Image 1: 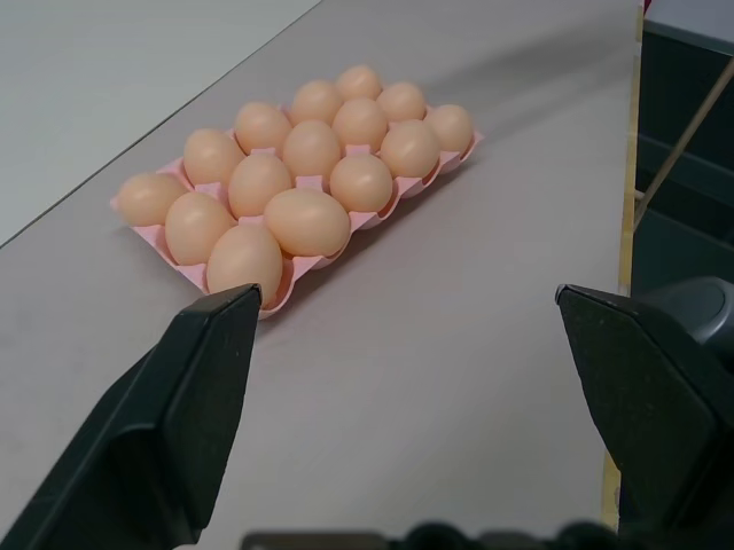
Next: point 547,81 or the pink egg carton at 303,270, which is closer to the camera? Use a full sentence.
In the depth comparison of point 547,81 and the pink egg carton at 303,270, the closer one is the pink egg carton at 303,270.

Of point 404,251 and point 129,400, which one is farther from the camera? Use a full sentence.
Comparing how far point 129,400 and point 404,251 are from the camera, the farther is point 404,251.

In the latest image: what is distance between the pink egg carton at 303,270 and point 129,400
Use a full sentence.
The distance separating the pink egg carton at 303,270 and point 129,400 is roughly 18.7 cm.

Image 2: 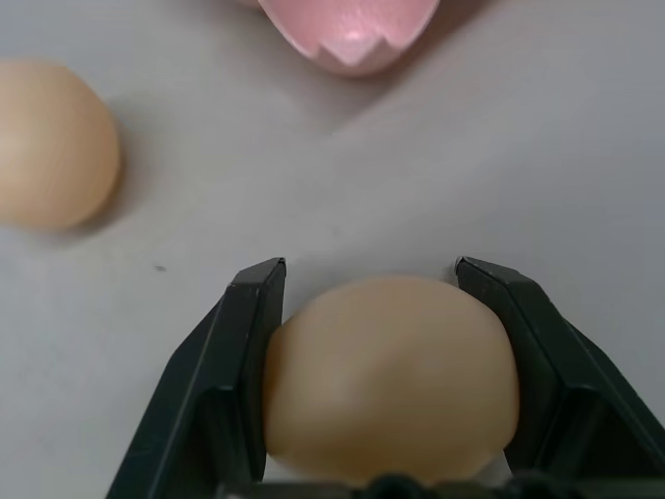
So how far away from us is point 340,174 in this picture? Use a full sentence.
The camera sees point 340,174 at a depth of 11.3 cm.

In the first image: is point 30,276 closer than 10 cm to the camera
No.

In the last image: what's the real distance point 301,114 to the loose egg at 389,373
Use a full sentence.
Point 301,114 and the loose egg at 389,373 are 8.5 cm apart.

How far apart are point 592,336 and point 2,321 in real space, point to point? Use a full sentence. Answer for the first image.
Taking depth into account, point 592,336 and point 2,321 are 29.5 cm apart.

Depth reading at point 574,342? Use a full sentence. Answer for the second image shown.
Point 574,342 sits 6.6 cm from the camera.

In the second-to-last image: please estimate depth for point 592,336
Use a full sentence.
The estimated depth of point 592,336 from the camera is 9.0 cm.

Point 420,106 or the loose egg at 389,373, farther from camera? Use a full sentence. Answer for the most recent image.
Out of point 420,106 and the loose egg at 389,373, the one further from the camera is point 420,106.

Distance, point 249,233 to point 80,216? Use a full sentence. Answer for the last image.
Between point 249,233 and point 80,216, the distance is 4.7 cm.

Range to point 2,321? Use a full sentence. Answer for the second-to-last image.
From the lens, point 2,321 is about 24.8 cm away.

